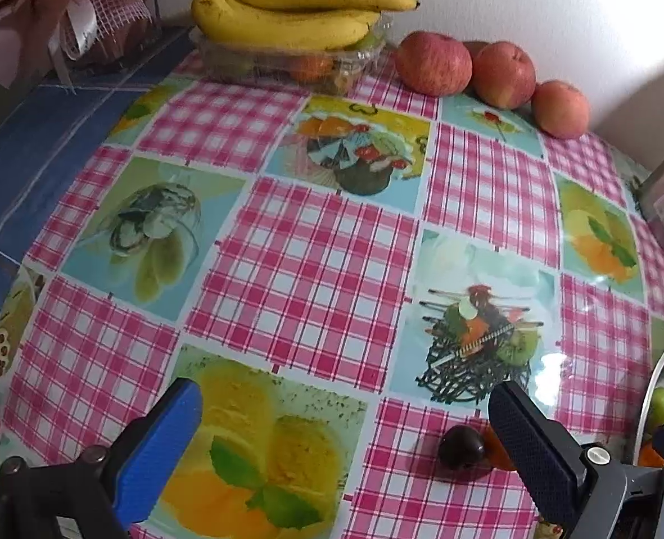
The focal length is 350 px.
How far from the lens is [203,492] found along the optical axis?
150 mm

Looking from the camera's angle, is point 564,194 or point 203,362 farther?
point 564,194

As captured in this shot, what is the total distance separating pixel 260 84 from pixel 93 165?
17.6 cm

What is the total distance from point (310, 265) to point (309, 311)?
3.0 cm

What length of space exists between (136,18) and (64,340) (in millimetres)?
387

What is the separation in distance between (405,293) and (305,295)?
0.063 metres

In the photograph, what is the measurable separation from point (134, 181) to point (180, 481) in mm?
219

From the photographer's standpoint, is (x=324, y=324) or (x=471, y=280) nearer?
(x=324, y=324)

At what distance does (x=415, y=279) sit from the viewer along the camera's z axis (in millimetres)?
219

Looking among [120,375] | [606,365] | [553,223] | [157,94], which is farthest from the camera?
[157,94]

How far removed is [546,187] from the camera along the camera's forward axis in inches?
10.55

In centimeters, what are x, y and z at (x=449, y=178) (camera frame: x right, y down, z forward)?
(9.3, -7.3, 25.9)

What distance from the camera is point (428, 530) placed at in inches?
5.84

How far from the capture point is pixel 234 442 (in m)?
0.166

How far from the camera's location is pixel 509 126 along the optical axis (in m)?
0.310

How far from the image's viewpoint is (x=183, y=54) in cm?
33.2

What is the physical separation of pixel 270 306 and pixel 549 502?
0.572ft

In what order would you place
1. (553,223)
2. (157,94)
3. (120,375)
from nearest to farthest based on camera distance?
(120,375)
(553,223)
(157,94)

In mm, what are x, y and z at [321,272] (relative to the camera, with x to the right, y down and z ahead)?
(-6, 2, 216)

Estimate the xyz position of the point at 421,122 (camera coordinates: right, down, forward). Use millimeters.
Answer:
(81, -135, 288)

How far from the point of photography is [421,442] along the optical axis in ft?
0.570

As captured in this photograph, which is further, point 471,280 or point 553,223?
point 553,223

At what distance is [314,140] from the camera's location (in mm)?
264
